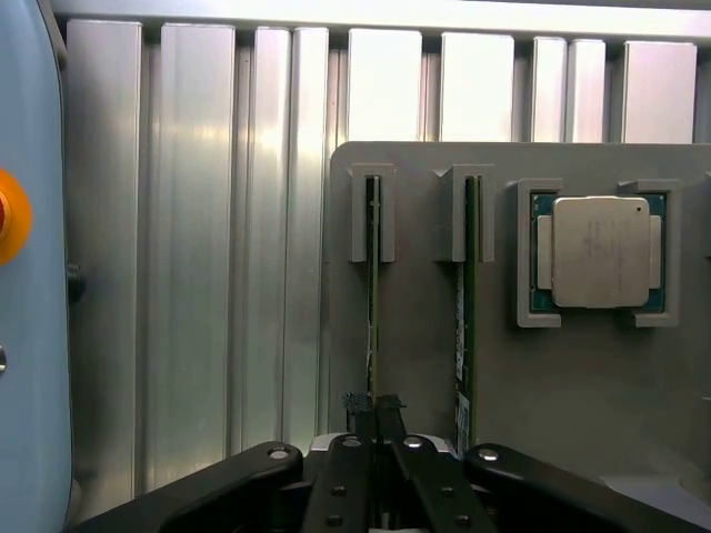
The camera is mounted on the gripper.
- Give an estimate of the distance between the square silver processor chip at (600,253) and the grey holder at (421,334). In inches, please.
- about 3.0 inches
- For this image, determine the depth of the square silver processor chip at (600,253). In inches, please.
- about 6.6 inches
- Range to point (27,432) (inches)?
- about 6.0 inches
